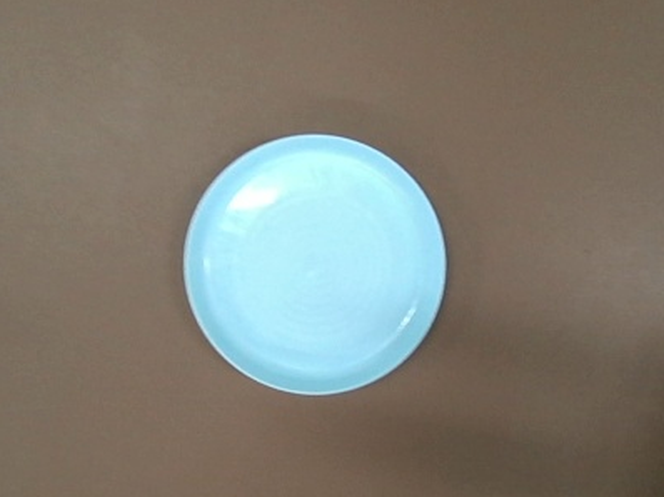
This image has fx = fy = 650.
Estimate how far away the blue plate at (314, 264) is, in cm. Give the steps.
Physical size ≈ 18.7 cm
Opposite edges: (184, 265), (446, 265)
Size in pixels = 446 − 184 = 262 px
Distance from the camera = focal length × physical size / size in pixels = 650 × 18.7 / 262 = 46.4 cm
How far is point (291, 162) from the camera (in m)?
0.461
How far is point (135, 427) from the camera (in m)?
0.488
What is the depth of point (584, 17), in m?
0.467
